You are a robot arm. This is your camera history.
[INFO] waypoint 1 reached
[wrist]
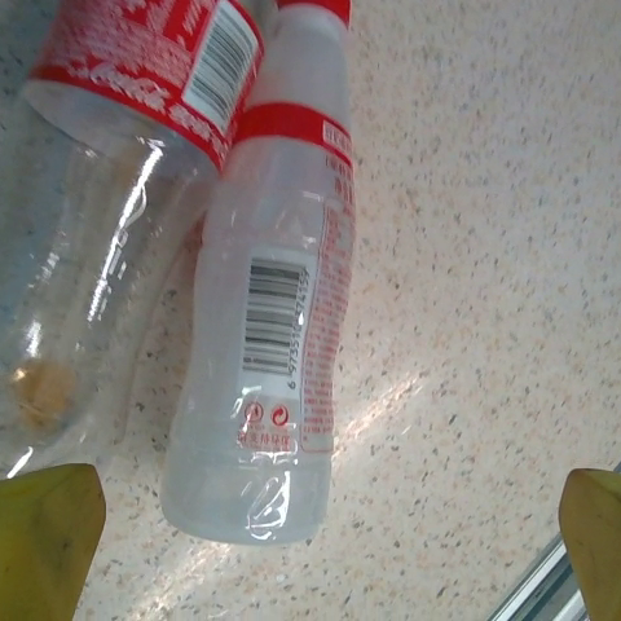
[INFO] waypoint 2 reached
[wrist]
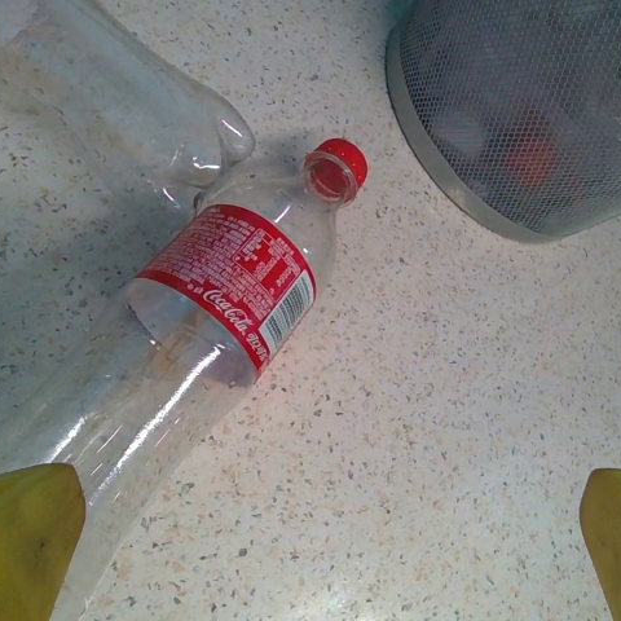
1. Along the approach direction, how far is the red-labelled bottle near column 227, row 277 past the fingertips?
Still 9.7 cm.
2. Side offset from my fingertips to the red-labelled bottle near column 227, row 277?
My estimate is 3.7 cm to the left.
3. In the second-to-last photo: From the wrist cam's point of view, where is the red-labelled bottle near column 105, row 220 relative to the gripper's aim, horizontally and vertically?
8.5 cm to the left and 1.7 cm up, then it's aligned.
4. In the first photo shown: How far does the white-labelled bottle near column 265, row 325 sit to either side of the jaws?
2.1 cm to the left, roughly.
